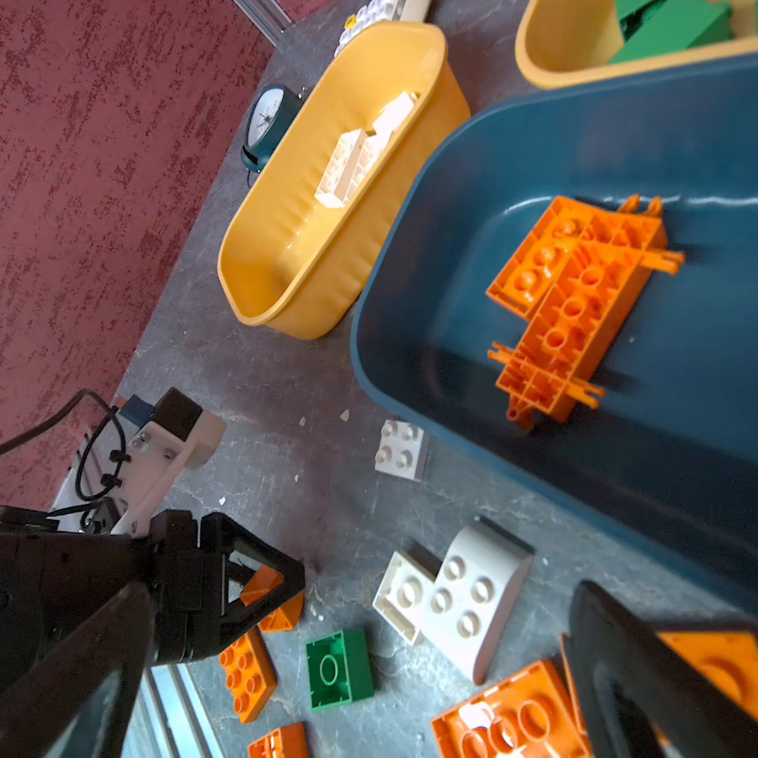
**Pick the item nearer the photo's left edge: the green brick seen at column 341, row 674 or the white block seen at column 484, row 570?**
the green brick

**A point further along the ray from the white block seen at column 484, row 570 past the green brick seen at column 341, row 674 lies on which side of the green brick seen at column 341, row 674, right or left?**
left

